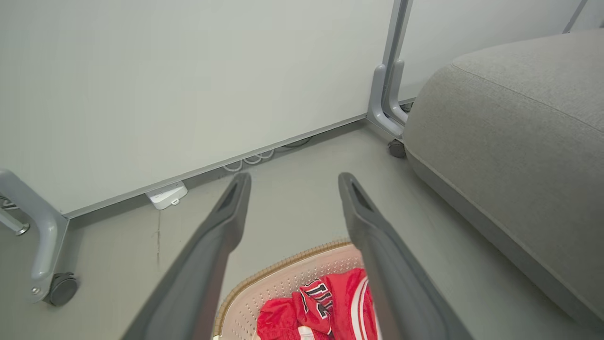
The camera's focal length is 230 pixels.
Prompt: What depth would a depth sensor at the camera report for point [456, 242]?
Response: 53.4 centimetres

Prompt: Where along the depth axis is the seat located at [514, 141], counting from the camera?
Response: 36.6 centimetres

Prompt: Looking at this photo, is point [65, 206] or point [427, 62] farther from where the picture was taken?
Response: point [427, 62]

